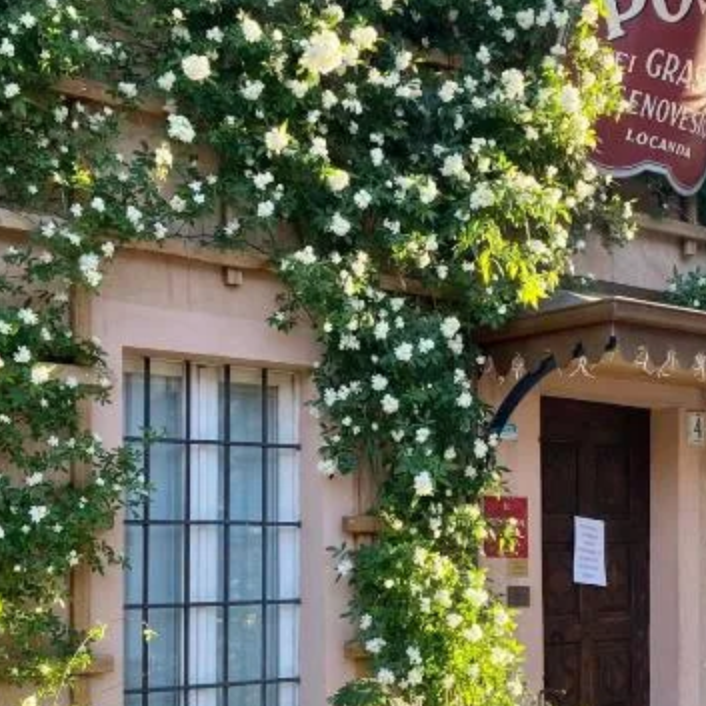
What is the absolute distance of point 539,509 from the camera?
26.4 feet

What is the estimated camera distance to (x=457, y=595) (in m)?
7.05

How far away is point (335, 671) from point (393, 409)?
3.83 ft

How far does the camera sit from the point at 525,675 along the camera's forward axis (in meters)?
7.73

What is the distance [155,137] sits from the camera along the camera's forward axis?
6.69 meters

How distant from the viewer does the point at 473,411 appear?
24.0 ft

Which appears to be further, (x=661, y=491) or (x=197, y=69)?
(x=661, y=491)

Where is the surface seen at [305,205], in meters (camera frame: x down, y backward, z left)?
(-0.63, -6.91, 0.21)

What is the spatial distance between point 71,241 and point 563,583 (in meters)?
3.73

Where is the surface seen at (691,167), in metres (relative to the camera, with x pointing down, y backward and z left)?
(-1.01, -8.75, -1.84)

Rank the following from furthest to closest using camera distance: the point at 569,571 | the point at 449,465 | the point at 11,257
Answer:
the point at 569,571 > the point at 449,465 > the point at 11,257

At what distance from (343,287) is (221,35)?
3.79 feet

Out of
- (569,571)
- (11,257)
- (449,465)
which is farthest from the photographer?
(569,571)

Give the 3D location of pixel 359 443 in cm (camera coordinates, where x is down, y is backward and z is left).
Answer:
(39, -705, -3)

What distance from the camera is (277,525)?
7051mm

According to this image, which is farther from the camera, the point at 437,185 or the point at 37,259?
the point at 437,185

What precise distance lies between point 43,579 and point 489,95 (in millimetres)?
3094

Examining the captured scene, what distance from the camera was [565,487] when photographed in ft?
28.5

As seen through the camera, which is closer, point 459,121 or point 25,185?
point 25,185

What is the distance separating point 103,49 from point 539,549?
342 centimetres

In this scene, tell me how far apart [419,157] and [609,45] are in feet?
4.72

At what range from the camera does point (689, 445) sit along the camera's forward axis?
8.87 m

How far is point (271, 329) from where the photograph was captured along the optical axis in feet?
22.7
